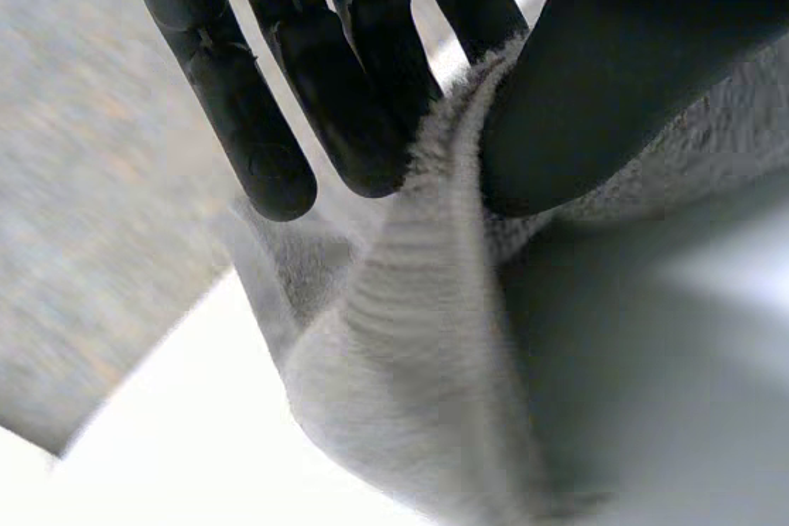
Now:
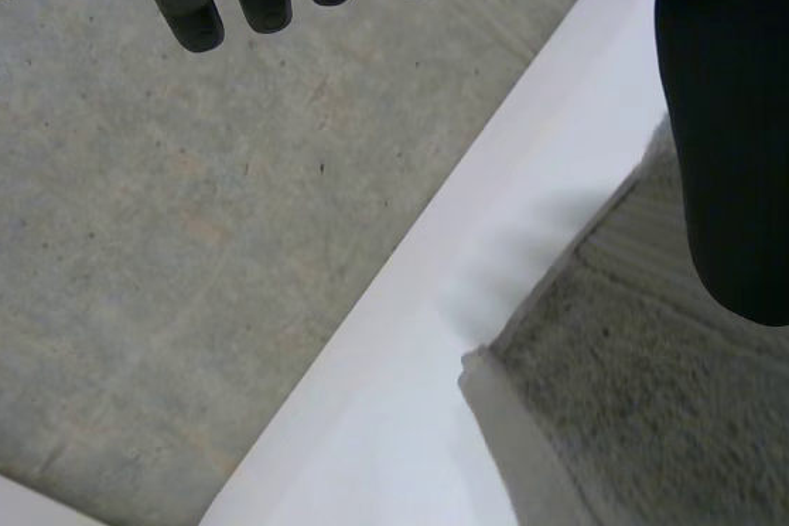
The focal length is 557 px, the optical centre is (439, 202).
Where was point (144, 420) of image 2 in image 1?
[42, 331]
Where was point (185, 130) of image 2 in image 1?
[115, 77]
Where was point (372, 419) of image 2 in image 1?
[257, 320]
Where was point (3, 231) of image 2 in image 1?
out of view
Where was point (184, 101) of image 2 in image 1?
[117, 50]
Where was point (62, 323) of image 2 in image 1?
out of view
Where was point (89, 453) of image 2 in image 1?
out of view
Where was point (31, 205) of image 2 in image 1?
out of view
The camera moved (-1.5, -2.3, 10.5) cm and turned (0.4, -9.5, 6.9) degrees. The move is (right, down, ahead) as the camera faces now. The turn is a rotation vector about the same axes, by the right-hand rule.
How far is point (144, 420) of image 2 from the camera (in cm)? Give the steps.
Same point in image 1: (42, 331)
Lens distortion: small
Without the rotation = (42, 331) rotated by (-0.4, 9.5, -6.9) degrees = (183, 360)
Disparity in y = 360 − 420 = -60 px
Pixels from centre = 360 − 202 = 158 px
Depth = (focal length × move down − pixels from centre × move ahead) ÷ disparity = (557 × (-2.3) − 158 × 10.5) ÷ (-60) = (-1281.1 − 1659) ÷ (-60) = -2940.1 ÷ (-60) = 49.0 cm
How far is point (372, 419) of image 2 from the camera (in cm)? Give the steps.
Same point in image 1: (257, 320)
Lens distortion: small
Without the rotation = (257, 320) rotated by (-0.4, 9.5, -6.9) degrees = (369, 335)
Disparity in y = 335 − 419 = -84 px
Pixels from centre = 335 − 202 = 133 px
Depth = (focal length × move down − pixels from centre × move ahead) ÷ disparity = (557 × (-2.3) − 133 × 10.5) ÷ (-84) = (-1281.1 − 1396.5) ÷ (-84) = -2677.6 ÷ (-84) = 31.9 cm
